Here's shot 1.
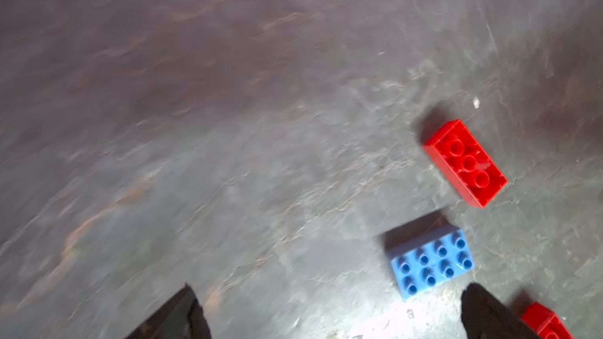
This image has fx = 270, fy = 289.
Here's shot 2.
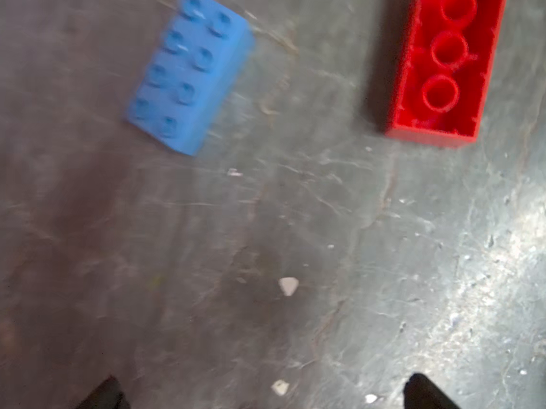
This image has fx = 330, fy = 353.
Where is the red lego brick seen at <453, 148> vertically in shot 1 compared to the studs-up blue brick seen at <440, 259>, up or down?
Up.
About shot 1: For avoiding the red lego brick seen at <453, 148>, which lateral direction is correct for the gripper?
Left.
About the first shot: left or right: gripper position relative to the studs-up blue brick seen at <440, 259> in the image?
Left.
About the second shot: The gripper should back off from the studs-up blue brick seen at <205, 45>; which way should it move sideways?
Right.
